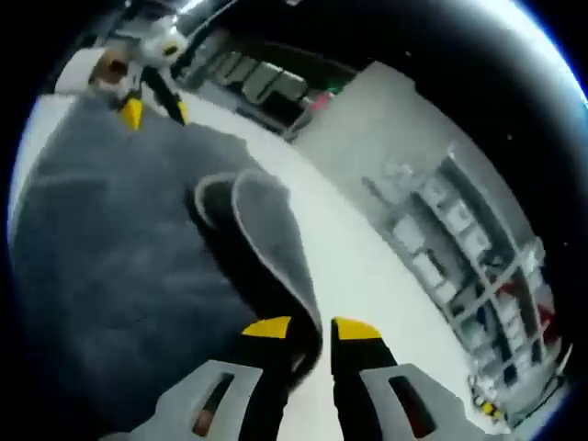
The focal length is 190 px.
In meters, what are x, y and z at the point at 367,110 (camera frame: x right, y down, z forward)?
(0.808, -1.546, 2.136)

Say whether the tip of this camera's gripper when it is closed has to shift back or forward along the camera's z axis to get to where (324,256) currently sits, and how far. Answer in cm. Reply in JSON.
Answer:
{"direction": "forward", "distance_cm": 16.2}

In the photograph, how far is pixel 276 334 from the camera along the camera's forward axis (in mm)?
83

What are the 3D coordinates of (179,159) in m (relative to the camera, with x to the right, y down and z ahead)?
(-0.139, -0.077, 0.174)

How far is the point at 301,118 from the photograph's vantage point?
2.35 metres

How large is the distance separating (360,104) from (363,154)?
28.27 inches

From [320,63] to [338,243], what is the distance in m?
4.01

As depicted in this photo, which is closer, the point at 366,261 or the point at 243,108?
the point at 366,261

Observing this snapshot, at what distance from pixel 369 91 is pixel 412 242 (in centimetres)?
202.8

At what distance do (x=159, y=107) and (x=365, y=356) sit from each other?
1.558 feet

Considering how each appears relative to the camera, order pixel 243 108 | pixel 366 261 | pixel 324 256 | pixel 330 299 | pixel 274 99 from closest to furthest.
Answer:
pixel 330 299 < pixel 324 256 < pixel 366 261 < pixel 243 108 < pixel 274 99

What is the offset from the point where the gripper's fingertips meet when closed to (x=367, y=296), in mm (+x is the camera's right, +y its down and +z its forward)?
(92, 56, 169)

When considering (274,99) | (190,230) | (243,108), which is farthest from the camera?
(274,99)

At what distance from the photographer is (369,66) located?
197.1cm

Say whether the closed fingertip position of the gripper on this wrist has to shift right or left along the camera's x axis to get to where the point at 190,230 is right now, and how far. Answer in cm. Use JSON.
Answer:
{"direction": "left", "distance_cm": 9.6}

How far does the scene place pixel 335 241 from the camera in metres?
0.37

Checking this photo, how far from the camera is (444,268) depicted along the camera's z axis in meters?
2.06

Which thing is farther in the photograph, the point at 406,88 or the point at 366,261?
the point at 406,88

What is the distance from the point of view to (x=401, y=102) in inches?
78.04

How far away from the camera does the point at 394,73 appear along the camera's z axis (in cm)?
186.6

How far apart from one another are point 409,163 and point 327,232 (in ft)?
7.76

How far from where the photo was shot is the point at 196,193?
6.14 inches

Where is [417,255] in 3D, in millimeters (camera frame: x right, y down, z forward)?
(1264, 307, 1935)

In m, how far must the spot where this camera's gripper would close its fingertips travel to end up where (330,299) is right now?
0.10

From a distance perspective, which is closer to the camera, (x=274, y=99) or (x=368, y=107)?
(x=368, y=107)

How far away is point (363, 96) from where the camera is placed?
6.896 ft

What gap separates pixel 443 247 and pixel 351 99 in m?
2.29
